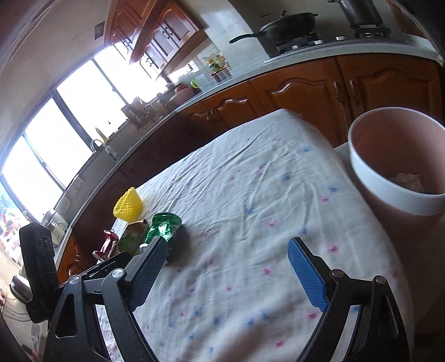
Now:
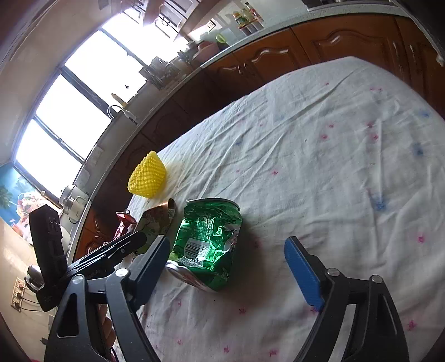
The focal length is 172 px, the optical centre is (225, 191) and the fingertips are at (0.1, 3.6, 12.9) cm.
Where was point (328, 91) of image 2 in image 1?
[246, 145]
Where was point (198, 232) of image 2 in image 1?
[159, 232]
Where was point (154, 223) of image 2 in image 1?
[134, 232]
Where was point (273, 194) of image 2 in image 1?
[199, 212]
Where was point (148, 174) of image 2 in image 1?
[129, 203]
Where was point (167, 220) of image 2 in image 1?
[142, 231]
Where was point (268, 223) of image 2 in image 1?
[195, 226]
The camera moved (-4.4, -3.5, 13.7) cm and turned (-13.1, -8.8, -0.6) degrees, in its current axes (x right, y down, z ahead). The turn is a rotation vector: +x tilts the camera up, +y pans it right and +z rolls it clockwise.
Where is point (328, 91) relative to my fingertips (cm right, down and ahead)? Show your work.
Same point in image 1: (246, 145)
Lens distortion: too large to triangulate
Depth ≈ 17.9 cm
Right of the camera ≈ 14.4 cm
Down from the camera ≈ -14.1 cm
From the fingertips = (right, down, depth) - fingertips = (14.4, -14.1, 17.9) - (0.1, 3.6, 12.9) = (14.3, -17.7, 5.0) cm
Between the fingers? no
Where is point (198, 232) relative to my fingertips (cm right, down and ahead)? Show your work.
Same point in image 1: (159, 232)
Lens distortion: too large to triangulate
Depth ≈ 15.8 cm
Right of the camera ≈ -2.6 cm
Down from the camera ≈ 3.9 cm
From the fingertips = (right, down, depth) - fingertips = (-2.6, 3.9, 15.8) - (0.1, 3.6, 12.9) = (-2.7, 0.3, 2.9) cm
Between the fingers? no
